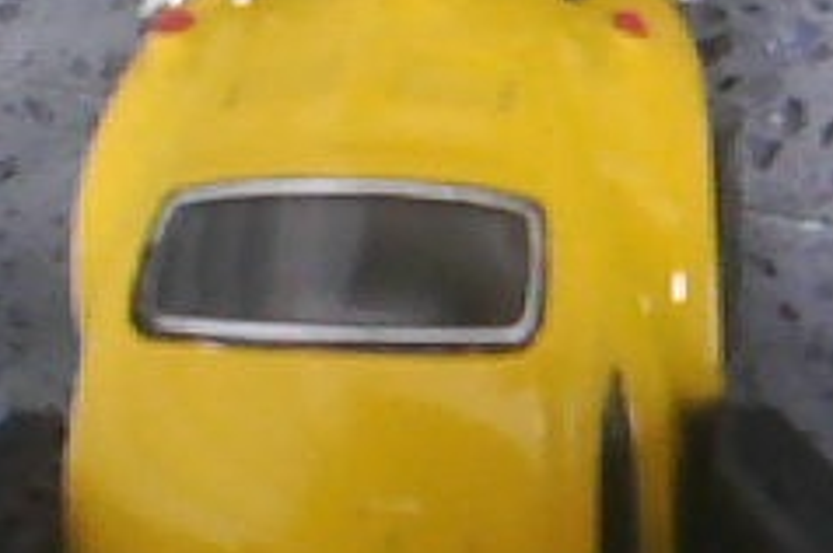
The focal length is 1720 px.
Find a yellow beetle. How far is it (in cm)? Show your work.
Position in the image: (397, 225)
Endpoints: (68, 472), (681, 466)
Size in pixels = sqrt((681 - 68)^2 + (472 - 466)^2) = 613 px
Real size: about 3.7 cm
Distance from the camera = focal length * real size / size in pixels = 1720 * 3.7 / 613 = 10.4 cm
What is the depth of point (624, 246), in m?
0.107
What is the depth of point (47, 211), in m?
0.149
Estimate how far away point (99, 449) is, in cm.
9.9
